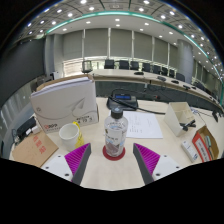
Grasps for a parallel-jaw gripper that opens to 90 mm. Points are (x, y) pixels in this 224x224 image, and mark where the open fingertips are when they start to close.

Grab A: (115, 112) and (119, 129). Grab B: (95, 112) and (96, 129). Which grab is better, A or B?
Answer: A

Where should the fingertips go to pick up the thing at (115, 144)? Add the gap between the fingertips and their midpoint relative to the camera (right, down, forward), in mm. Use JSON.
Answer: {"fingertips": [[108, 113], [129, 122]], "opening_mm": 64, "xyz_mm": [15, 17, 233]}

